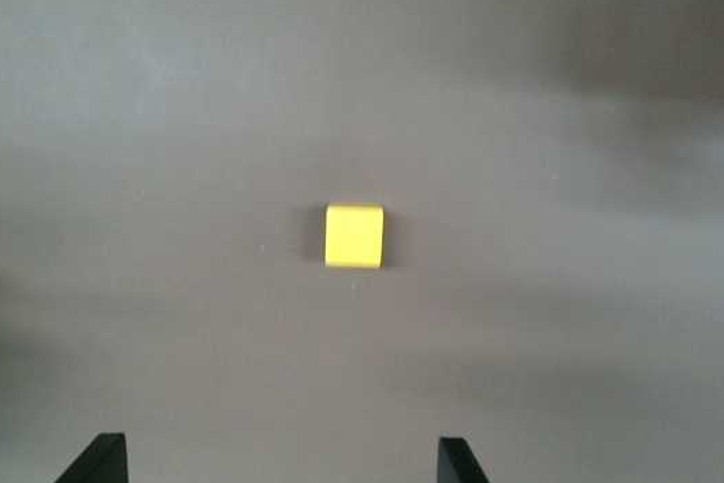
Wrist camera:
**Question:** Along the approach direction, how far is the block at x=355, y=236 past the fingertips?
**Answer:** About 31.6 cm.

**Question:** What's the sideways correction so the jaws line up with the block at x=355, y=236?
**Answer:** 4.3 cm right.

